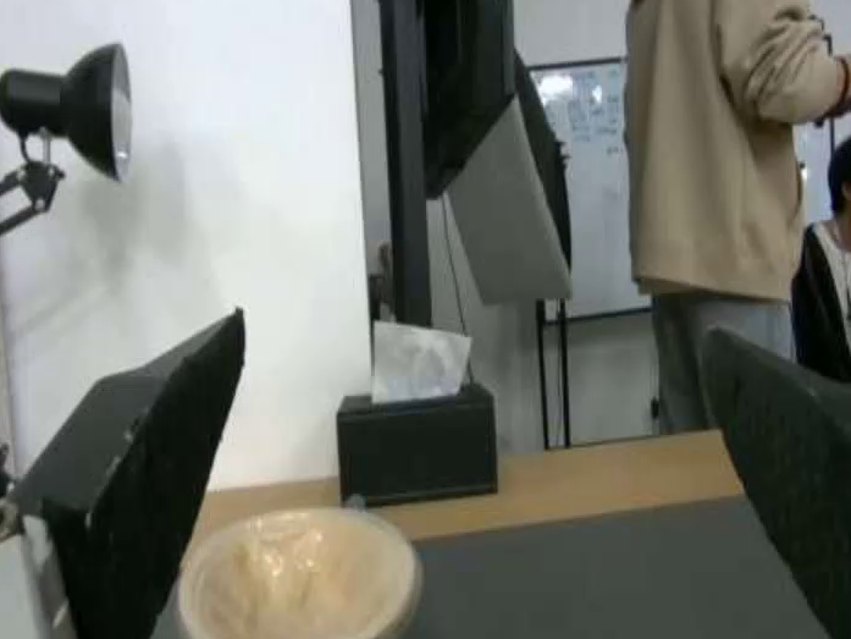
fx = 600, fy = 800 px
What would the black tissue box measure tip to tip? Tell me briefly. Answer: It measures roughly 0.195m.
